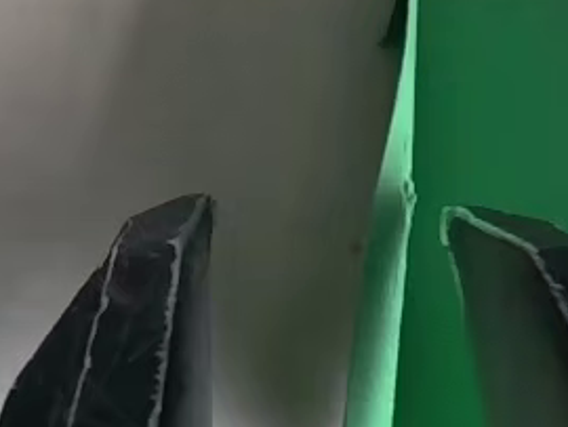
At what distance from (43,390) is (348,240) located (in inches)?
3.03

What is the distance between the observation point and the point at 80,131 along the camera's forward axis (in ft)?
0.376

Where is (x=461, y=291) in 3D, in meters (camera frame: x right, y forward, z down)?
(0.022, 0.102, 0.009)

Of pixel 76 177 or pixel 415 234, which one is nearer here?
pixel 76 177

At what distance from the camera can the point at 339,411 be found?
0.430 feet

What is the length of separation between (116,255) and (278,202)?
50 millimetres

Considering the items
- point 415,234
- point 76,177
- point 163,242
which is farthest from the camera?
point 415,234

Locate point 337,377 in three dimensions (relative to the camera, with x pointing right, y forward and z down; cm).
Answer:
(0.8, 13.2, 2.5)

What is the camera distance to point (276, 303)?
5.02 inches

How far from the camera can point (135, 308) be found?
0.243ft

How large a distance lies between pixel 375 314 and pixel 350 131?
0.106 ft

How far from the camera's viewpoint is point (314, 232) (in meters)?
0.134

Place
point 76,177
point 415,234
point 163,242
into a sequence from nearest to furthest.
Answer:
point 163,242 → point 76,177 → point 415,234

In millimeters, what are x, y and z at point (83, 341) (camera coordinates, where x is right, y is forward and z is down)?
(-17, 71, 11)

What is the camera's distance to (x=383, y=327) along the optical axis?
0.131 meters

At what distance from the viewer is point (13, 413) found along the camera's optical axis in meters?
0.066

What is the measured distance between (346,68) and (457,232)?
5.4 cm

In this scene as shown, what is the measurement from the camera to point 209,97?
0.421ft

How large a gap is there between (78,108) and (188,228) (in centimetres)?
3.3

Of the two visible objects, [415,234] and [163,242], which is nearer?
[163,242]

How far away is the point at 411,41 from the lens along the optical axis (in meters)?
0.152

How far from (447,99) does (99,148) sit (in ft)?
0.196
